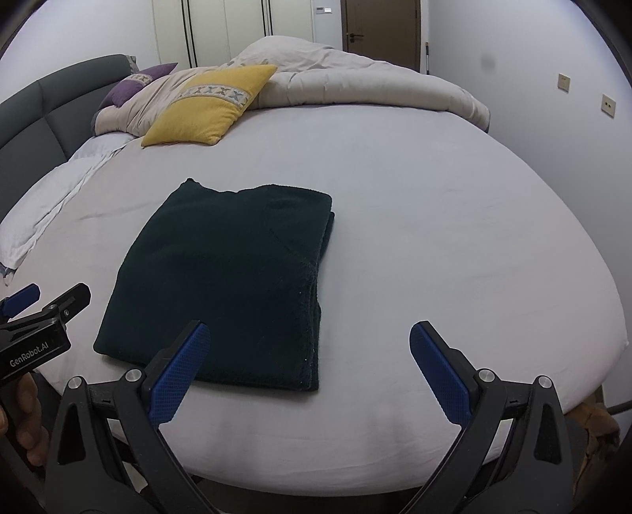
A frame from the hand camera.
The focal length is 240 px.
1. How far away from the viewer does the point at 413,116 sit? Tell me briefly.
Maybe 62.5 cm.
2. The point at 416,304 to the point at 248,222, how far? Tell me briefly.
About 19.4 cm.
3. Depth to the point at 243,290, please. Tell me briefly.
The point at 243,290 sits about 20.0 cm away.
